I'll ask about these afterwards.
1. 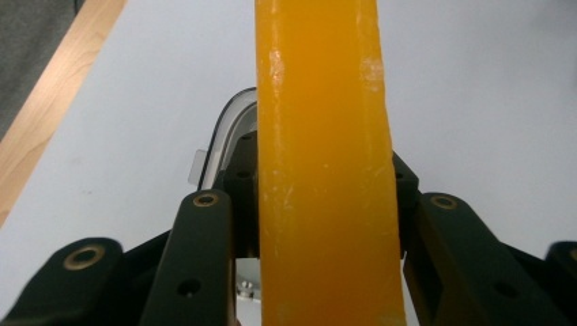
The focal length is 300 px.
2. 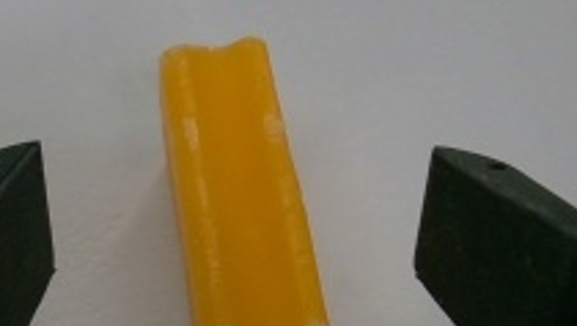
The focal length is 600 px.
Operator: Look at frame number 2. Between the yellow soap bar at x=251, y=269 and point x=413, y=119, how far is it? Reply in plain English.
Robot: Best guess: 0.125 m.
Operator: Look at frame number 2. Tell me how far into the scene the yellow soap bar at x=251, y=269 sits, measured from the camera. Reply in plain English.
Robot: Roughly 0.134 m.
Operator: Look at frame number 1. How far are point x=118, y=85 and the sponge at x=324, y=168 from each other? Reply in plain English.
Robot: Estimated: 0.251 m.
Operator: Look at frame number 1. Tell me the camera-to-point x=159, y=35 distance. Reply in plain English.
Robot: I'd estimate 0.266 m.
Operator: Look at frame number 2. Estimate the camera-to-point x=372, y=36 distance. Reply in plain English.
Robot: 0.251 m from the camera.
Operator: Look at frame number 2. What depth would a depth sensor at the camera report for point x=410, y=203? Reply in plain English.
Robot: Around 0.223 m.
